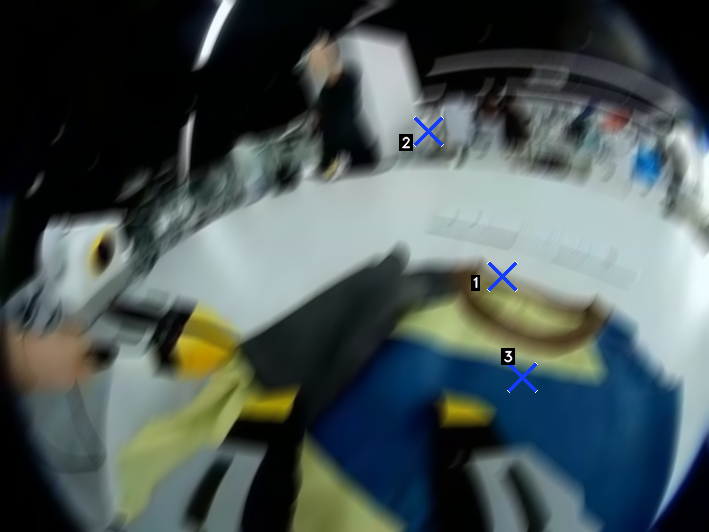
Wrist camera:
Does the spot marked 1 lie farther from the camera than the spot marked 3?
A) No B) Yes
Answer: B)
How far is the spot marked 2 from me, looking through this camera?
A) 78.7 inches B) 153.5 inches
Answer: A)
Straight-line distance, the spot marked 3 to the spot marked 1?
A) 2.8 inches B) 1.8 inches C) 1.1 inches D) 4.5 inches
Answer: D)
